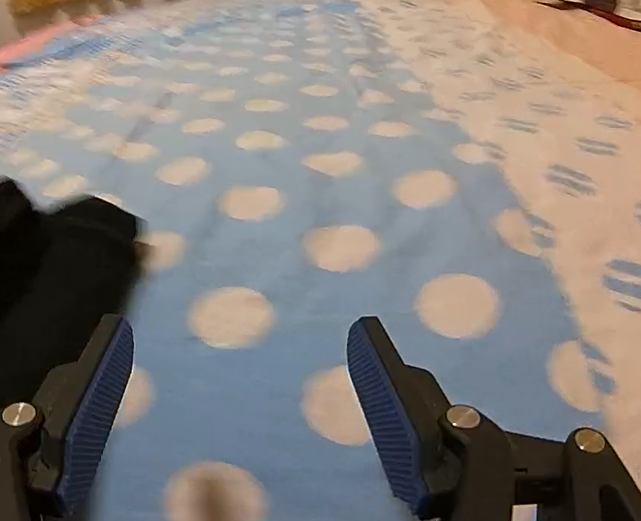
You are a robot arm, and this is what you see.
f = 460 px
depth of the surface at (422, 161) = 26.8 centimetres.
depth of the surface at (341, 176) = 26.0 centimetres.
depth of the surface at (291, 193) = 24.8 centimetres.
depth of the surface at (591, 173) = 24.3 centimetres.
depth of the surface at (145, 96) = 42.7 centimetres.
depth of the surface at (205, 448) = 14.8 centimetres.
